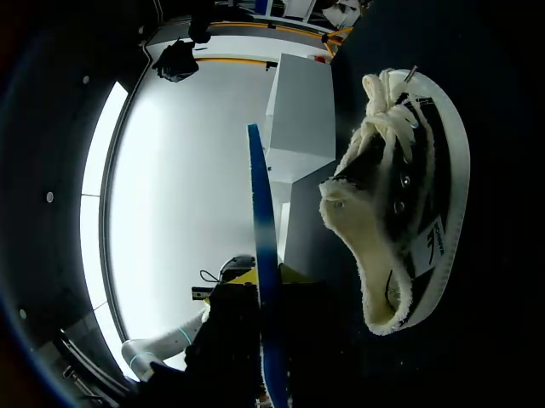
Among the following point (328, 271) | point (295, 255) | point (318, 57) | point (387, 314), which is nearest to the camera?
point (387, 314)

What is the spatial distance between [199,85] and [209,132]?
0.581 m

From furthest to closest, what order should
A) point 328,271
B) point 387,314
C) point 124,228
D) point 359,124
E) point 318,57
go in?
point 318,57
point 124,228
point 328,271
point 359,124
point 387,314

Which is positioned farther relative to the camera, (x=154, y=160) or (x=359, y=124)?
(x=154, y=160)

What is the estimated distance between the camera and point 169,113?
1.435 metres

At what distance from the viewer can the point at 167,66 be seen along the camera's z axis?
90.9cm

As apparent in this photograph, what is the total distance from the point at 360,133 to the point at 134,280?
2.266m

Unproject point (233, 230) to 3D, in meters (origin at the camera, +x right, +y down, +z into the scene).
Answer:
(-0.348, 0.253, 1.538)

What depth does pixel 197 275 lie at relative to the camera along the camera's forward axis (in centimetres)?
150.4

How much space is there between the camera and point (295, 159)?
0.393 meters

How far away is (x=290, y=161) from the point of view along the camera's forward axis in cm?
40.7

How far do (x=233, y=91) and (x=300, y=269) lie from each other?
1674 mm

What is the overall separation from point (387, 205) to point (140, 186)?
192.4cm

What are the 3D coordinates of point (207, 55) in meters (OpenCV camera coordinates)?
(-0.790, -1.748, 1.507)

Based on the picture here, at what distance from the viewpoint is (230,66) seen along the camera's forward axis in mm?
1458

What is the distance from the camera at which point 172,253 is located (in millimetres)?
1473

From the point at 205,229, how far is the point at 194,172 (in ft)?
1.674

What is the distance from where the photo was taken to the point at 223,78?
1.465 m

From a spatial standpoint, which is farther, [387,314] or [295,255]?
[295,255]

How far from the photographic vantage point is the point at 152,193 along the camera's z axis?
144.4 centimetres

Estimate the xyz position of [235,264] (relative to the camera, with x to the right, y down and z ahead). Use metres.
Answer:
(-0.065, 0.108, 0.291)

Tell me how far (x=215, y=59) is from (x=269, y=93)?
0.653 meters
